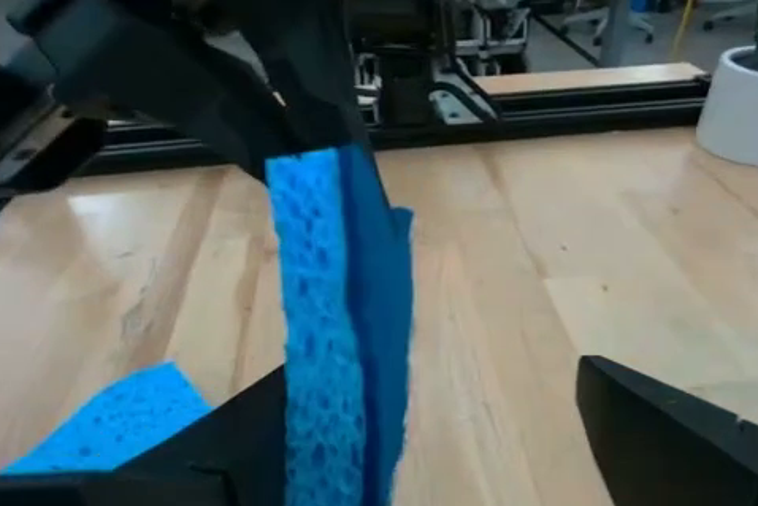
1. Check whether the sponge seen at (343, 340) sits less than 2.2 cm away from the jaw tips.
no
